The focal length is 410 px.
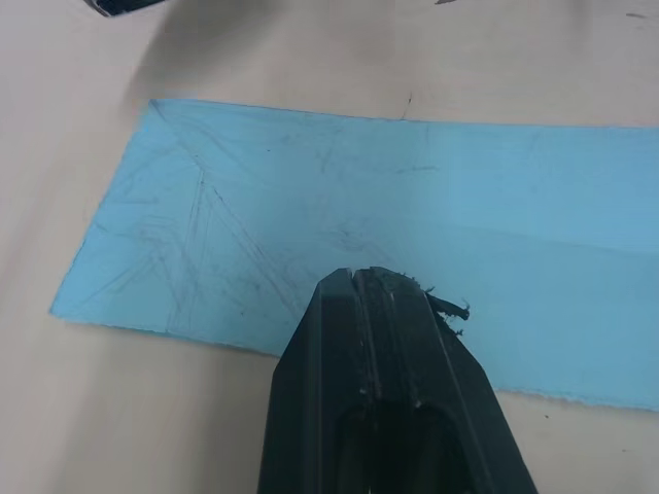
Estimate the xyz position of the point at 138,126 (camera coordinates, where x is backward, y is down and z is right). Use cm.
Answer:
(-13.1, -3.9, -6.2)

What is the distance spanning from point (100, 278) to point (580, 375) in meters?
0.116

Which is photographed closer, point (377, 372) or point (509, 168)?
point (377, 372)

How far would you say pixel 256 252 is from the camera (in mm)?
106

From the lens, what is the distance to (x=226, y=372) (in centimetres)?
9.5

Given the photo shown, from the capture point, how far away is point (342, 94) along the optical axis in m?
0.132

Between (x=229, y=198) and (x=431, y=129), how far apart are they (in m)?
0.063

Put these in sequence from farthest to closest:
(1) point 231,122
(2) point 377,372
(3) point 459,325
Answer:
(1) point 231,122, (3) point 459,325, (2) point 377,372

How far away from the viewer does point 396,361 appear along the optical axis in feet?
0.201

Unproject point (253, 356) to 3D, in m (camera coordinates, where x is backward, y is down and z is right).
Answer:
(-0.095, 0.026, -0.018)

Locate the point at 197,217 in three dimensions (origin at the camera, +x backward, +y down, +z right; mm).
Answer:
(-112, -8, -37)

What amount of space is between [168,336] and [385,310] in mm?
57

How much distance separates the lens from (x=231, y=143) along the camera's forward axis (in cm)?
12.4

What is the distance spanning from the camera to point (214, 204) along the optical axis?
11.4cm

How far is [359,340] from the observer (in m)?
0.064

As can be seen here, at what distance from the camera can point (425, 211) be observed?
0.358 feet

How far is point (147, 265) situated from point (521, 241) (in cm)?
9.6

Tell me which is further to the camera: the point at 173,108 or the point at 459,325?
the point at 173,108

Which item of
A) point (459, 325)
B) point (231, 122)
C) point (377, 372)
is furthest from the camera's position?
point (231, 122)

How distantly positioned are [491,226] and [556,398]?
43 mm

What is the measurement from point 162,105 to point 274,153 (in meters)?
0.046

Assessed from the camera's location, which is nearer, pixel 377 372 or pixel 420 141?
pixel 377 372

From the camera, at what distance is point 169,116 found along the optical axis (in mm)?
132
